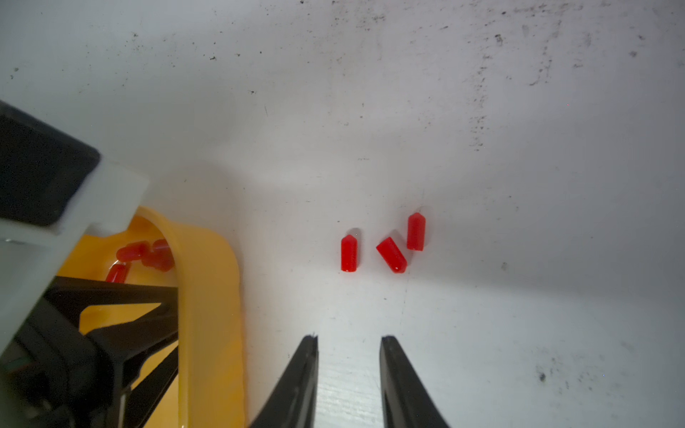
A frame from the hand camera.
Input: What's the camera's distance to the spot at 305,218?
Output: The spot at 305,218 lies at roughly 190 mm from the camera.
Input: What's the camera's distance to the spot at 72,14?
Output: The spot at 72,14 lies at roughly 278 mm from the camera.
Input: What's the camera's distance to the spot at 488,157?
Output: The spot at 488,157 lies at roughly 168 mm from the camera.
Input: What's the camera's distance to the spot at 402,226?
Output: The spot at 402,226 lies at roughly 174 mm from the camera.
Input: What's the camera's distance to the spot at 473,195?
Output: The spot at 473,195 lies at roughly 167 mm from the camera.
Input: What's the camera's distance to the spot at 601,390?
Output: The spot at 601,390 lies at roughly 141 mm from the camera.
